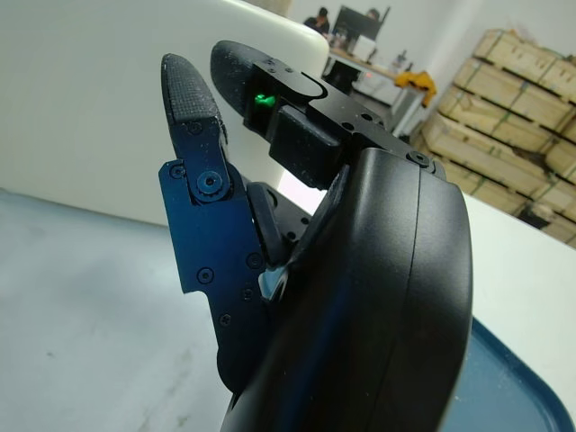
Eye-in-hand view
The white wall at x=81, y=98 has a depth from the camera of 16.7 cm.
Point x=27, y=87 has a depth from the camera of 16.0 cm.
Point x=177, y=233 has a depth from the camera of 7.7 cm.
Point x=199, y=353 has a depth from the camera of 17.1 cm.
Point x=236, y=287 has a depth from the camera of 7.6 cm.
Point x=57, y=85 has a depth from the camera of 16.1 cm.
